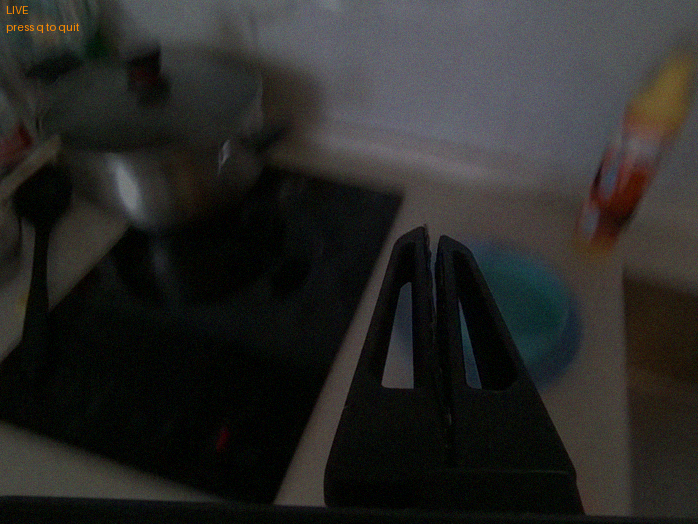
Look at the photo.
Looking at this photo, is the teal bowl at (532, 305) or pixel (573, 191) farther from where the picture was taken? pixel (573, 191)
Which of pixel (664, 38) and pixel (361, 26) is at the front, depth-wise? pixel (664, 38)
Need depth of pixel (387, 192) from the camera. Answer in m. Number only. 0.675
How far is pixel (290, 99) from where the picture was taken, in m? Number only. 0.703
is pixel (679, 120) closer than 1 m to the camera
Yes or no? yes
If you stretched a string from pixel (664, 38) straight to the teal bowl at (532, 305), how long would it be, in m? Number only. 0.318
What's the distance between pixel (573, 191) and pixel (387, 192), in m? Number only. 0.260
